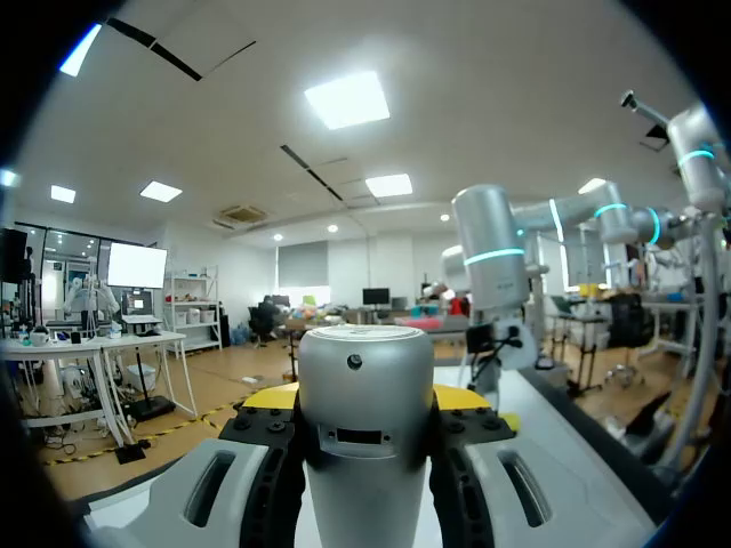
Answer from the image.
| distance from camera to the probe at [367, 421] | 6.7 centimetres |
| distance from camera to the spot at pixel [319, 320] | 245.1 centimetres |
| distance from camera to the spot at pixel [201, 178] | 241.7 centimetres |
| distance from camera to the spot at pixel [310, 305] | 256.9 centimetres |
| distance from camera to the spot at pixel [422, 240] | 496.9 centimetres |
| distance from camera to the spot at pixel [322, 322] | 243.4 centimetres |
